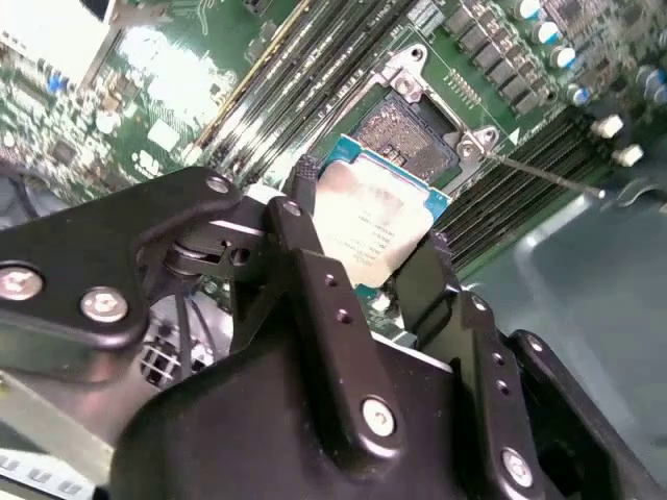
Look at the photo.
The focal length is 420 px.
Need to know if the spot at x=161, y=339 is further from the camera than the spot at x=398, y=66. True or false? Answer: True
How far away from the viewer does the cpu sit? Answer: 143 mm
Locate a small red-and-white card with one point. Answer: No small red-and-white card in view
The socket at x=409, y=127 vs the spot at x=291, y=272, which is nearer the lens? Answer: The spot at x=291, y=272
